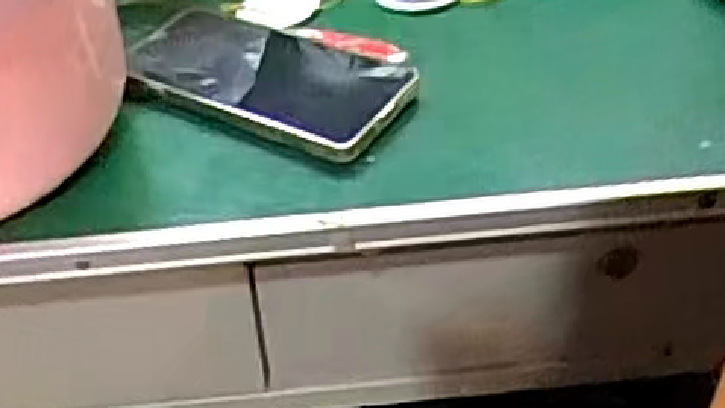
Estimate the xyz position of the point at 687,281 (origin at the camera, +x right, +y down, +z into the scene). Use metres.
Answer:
(0.177, 0.041, 0.577)

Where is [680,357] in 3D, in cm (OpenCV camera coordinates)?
(18.1, 8.7, 60.8)

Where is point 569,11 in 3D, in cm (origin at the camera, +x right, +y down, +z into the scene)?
(12.8, -12.0, 64.5)

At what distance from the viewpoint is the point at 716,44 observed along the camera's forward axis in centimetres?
60.9

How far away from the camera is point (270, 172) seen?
1.737 ft

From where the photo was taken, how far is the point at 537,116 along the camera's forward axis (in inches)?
22.55

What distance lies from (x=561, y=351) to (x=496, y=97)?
0.148 m

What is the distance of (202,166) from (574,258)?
201 millimetres

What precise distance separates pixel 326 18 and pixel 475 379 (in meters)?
0.233

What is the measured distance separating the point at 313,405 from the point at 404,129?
0.179 m

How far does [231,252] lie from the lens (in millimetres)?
493

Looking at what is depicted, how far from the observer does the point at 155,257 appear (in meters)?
0.489

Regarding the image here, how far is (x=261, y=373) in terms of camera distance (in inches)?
23.59

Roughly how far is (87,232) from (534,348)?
260mm

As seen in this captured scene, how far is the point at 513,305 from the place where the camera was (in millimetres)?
579

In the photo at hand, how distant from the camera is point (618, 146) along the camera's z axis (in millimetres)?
555

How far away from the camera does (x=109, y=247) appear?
1.593 ft
